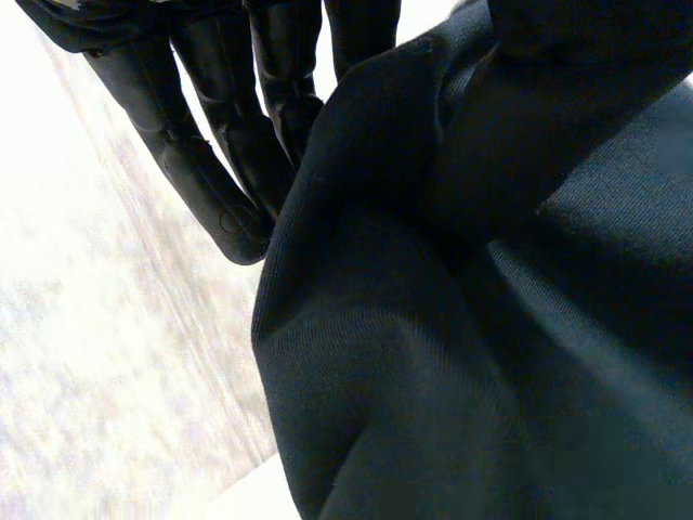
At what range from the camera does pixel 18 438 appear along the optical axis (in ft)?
1.753

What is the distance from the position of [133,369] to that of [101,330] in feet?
0.239

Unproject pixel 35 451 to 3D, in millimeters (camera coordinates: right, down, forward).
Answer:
(-402, 241, 542)

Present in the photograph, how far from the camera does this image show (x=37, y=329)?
0.544 meters

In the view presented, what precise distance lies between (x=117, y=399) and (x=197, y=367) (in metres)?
0.116

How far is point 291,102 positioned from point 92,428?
0.616m

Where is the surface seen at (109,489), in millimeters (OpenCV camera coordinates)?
(-333, 316, 590)

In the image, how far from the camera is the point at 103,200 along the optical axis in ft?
1.942

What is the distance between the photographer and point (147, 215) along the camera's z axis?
62.6 centimetres

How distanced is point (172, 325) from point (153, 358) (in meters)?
0.054

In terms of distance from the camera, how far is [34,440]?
0.541 metres

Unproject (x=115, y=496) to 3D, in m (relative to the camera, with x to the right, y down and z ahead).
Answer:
(-0.327, 0.329, 0.593)

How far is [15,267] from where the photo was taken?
0.532 m

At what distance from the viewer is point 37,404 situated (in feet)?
1.781

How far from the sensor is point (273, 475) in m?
0.672

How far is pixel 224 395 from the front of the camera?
0.685 metres

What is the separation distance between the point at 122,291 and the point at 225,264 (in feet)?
0.514

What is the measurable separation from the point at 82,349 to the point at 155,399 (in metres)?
0.125
